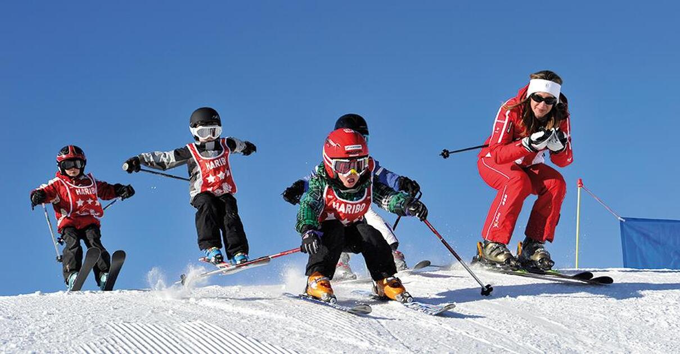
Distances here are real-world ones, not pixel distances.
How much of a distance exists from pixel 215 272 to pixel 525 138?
9.17 ft

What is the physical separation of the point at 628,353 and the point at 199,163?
444cm

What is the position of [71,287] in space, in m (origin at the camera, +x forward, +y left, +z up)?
(7.21, 2.72, -1.13)

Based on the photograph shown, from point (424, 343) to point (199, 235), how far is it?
140 inches

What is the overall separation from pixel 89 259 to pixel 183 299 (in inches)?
92.5

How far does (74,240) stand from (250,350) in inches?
187

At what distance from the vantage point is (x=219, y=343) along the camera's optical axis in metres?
3.57

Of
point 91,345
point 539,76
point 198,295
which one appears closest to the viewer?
point 91,345

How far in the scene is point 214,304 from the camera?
4.69 metres

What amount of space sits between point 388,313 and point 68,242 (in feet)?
14.5

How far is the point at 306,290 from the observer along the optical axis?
5102mm

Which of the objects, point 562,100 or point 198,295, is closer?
point 198,295

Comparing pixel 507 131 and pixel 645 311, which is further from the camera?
pixel 507 131

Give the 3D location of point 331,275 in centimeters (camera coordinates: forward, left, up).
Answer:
(509, 6, -70)

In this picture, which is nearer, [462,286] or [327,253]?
[327,253]

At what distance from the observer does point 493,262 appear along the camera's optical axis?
6605mm

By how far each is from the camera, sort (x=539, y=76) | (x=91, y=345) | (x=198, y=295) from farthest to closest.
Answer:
(x=539, y=76), (x=198, y=295), (x=91, y=345)

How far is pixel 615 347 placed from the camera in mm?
4176

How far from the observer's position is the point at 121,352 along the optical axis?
3.40 meters

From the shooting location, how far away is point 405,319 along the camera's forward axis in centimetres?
445

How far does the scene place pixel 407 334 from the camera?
13.1 feet

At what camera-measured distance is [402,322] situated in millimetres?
4359

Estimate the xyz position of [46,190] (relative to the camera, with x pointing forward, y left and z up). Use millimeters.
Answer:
(7766, 3202, -144)
